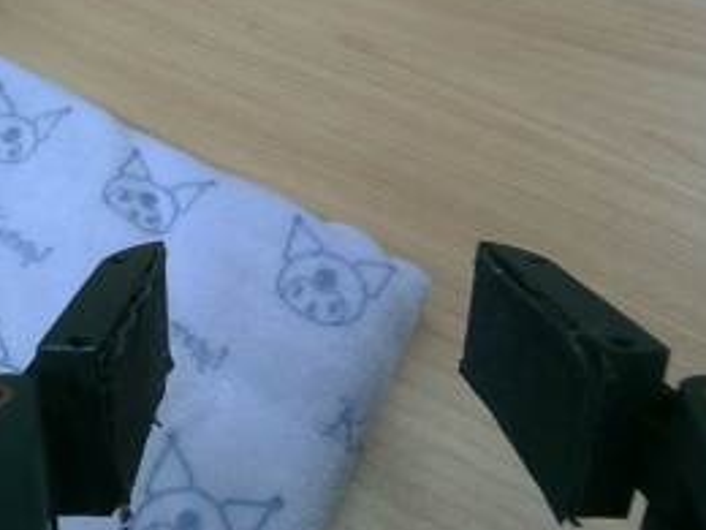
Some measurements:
[request] what's the gap in depth from pixel (x=598, y=449) to pixel (x=153, y=28)
Report lengths in m.
[reply] 0.156 meters
[request] Find the distance between the towel @ (x=33, y=259) and pixel (x=329, y=126). Report lengths in m.
[reply] 0.110 meters
[request] Tell me if pixel (x=308, y=455) is farther away than pixel (x=490, y=31). (yes/no)
[reply] no
[request] how far away is the towel @ (x=33, y=259) from the camera in this shot
Report lengths in m.
[reply] 0.137 meters
[request] In terms of distance from the camera, does pixel (x=50, y=115) exceed pixel (x=329, y=126)? (yes/no)
[reply] no
[request] What is the Euclidean distance between pixel (x=308, y=455) and pixel (x=50, y=115)? Report lengths in m.
[reply] 0.119 meters
[request] How far is pixel (x=403, y=123) from me, looking through this camera? Report lengths in m.
[reply] 0.210 meters
